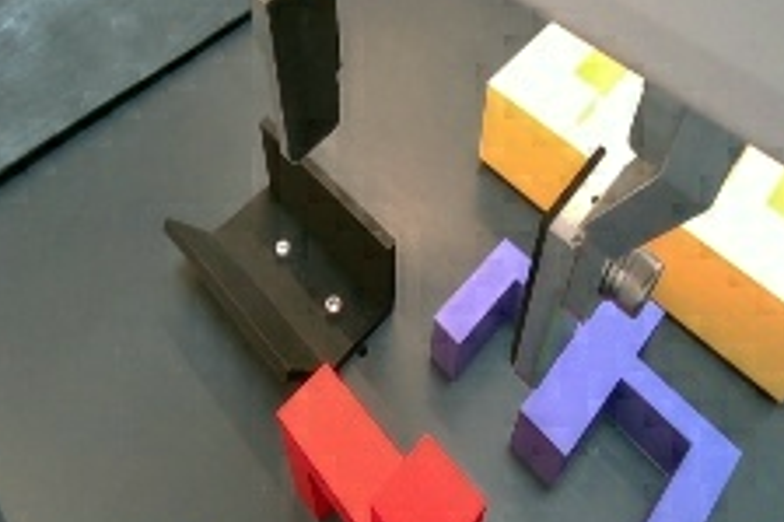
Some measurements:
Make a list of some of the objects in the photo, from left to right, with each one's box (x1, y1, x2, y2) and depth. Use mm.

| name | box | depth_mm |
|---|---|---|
| black metal bracket | [164, 119, 396, 378] | 360 |
| purple block | [430, 238, 528, 378] | 322 |

